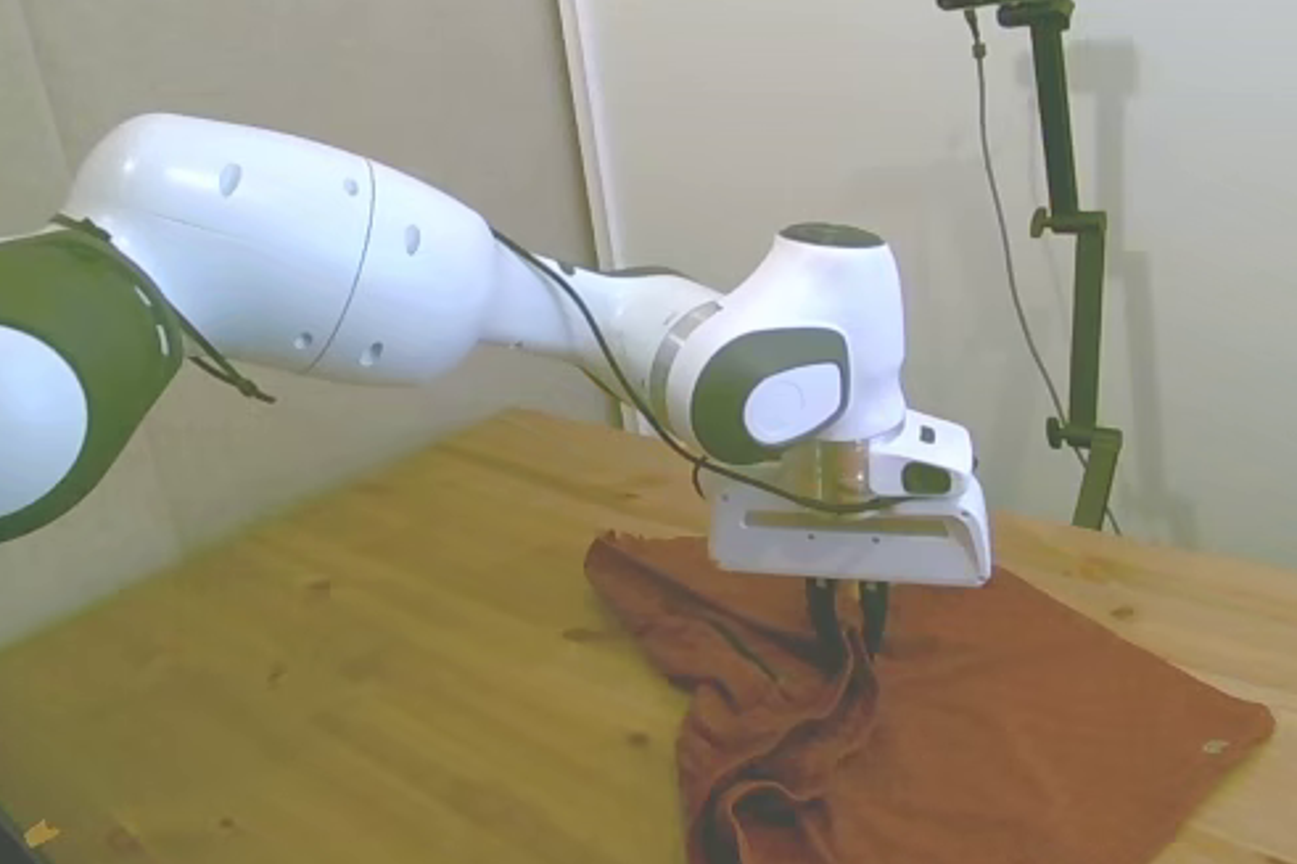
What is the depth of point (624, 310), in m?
0.689
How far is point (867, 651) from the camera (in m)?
0.764
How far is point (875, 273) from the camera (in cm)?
64.8
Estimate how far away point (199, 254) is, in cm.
43.8
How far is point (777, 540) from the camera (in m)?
0.744
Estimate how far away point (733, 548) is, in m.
0.756
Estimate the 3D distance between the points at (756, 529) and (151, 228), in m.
0.459
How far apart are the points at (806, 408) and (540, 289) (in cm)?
17.8
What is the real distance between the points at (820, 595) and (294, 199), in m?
0.480
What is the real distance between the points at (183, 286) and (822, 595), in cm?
49.8
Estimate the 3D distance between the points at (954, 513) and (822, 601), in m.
0.125
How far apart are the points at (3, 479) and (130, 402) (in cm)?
4.7
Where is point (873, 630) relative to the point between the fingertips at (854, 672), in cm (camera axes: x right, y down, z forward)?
0.8, -4.1, -3.0
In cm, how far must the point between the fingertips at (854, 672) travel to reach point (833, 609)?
6.5
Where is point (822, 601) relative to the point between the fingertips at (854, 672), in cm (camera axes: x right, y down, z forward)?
-2.8, -6.1, -2.7
